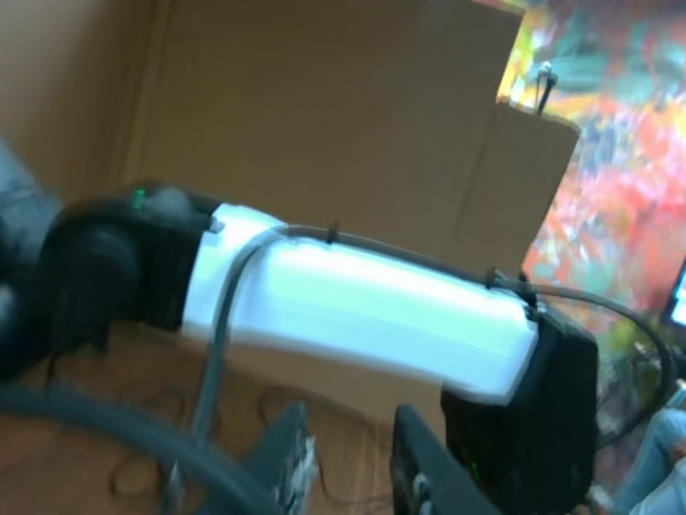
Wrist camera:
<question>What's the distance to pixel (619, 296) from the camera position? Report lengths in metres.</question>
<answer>2.238 metres</answer>
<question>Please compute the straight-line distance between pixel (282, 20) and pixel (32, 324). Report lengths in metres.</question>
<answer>0.748 metres</answer>
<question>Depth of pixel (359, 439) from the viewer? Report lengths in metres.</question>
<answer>0.862 metres</answer>
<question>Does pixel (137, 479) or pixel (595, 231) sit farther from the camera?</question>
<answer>Pixel (595, 231)</answer>
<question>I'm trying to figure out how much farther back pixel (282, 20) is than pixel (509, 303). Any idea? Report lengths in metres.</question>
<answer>0.575 metres</answer>
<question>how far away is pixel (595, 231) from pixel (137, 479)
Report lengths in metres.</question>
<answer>2.233 metres</answer>
